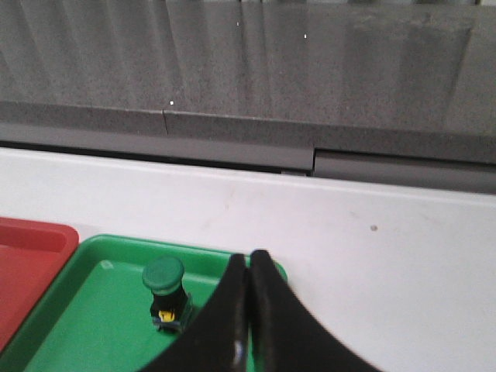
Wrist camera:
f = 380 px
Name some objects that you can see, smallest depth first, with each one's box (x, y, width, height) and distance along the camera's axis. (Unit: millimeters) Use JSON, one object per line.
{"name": "green and black bottle", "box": [143, 256, 48, 75], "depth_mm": 365}
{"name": "green tray", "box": [0, 235, 232, 137], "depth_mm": 409}
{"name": "red tray", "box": [0, 217, 79, 135], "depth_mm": 481}

